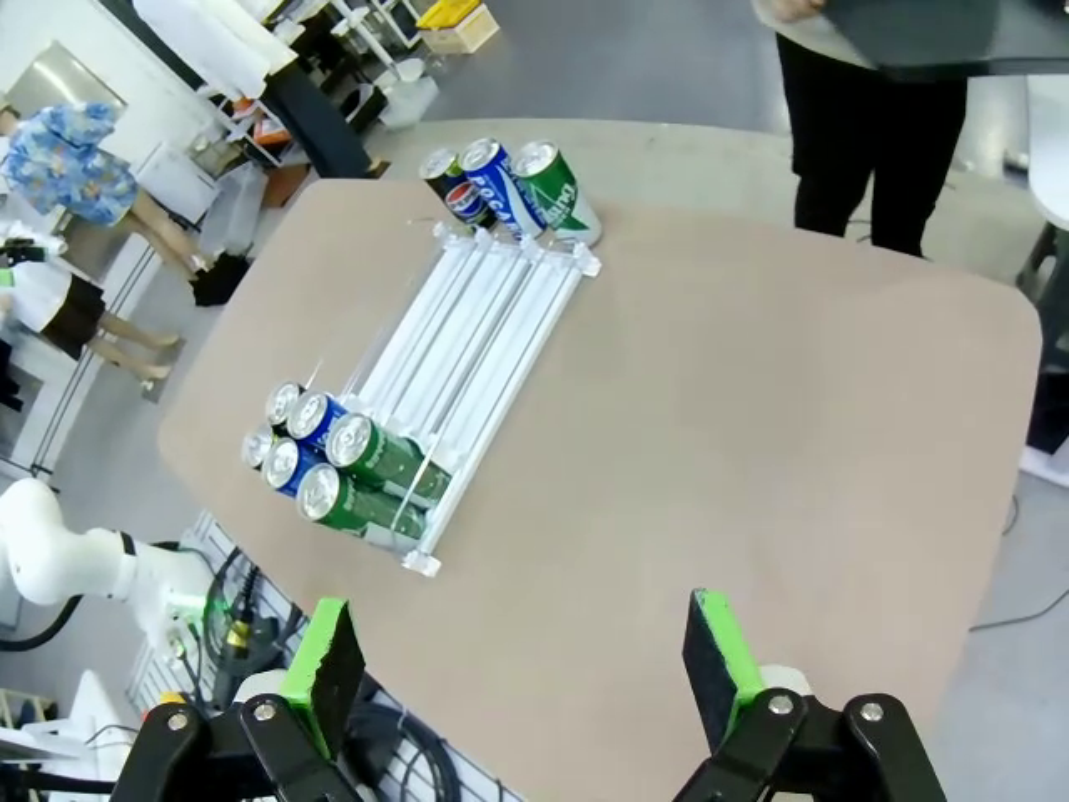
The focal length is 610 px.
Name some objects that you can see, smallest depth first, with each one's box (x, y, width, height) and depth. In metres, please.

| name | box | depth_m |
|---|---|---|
| green soda can | [296, 463, 128, 77] | 0.497 |
| green soda can | [326, 413, 125, 93] | 0.507 |
| blue soda can | [261, 438, 65, 60] | 0.541 |
| blue soda can | [287, 391, 60, 60] | 0.550 |
| green soda can | [513, 140, 90, 106] | 0.572 |
| blue soda can | [461, 139, 84, 100] | 0.614 |
| black soda can | [419, 149, 77, 80] | 0.674 |

